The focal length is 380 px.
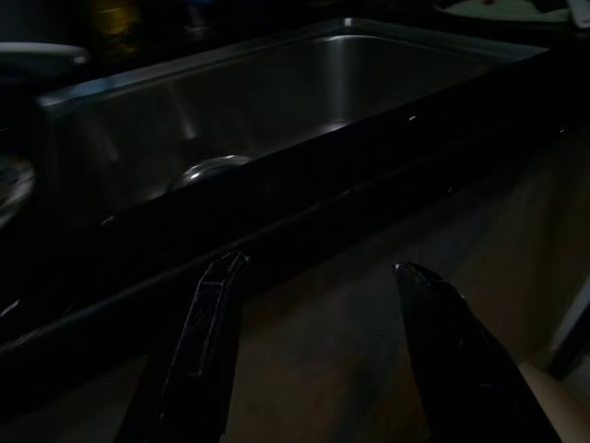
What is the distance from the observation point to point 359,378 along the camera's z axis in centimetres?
41.1

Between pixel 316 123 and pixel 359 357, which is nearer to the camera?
pixel 359 357

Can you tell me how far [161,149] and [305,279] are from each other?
42.1 cm

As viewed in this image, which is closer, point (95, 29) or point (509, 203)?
point (509, 203)

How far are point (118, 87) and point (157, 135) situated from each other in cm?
8.4

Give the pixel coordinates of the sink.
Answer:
(276,101)

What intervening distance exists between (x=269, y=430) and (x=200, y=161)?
15.88 inches

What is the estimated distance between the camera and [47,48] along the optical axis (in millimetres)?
445

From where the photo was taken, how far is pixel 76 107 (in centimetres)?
49.5

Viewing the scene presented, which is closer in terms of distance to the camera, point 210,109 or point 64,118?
point 64,118

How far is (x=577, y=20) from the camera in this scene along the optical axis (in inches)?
16.43

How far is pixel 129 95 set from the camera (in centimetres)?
53.4

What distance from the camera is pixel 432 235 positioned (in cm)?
33.1

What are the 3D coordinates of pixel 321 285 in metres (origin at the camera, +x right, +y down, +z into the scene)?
(0.019, 0.050, 0.278)

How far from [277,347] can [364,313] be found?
89 millimetres

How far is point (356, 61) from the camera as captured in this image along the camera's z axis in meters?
0.638

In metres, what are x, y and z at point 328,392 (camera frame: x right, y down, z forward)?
(0.034, 0.184, 0.390)

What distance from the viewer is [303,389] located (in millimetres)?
356
